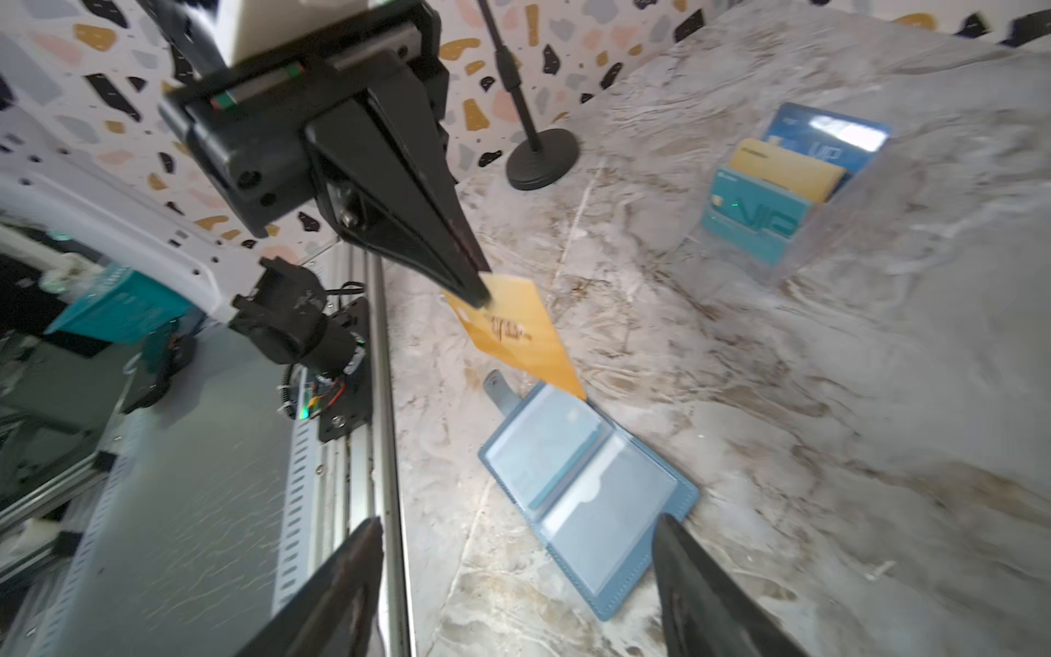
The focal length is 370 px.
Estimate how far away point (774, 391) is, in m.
0.276
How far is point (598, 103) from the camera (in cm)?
58.3
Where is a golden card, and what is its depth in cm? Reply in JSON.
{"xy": [512, 332], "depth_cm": 15.9}
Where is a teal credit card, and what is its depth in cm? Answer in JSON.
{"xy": [753, 213], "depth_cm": 31.7}
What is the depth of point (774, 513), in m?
0.239
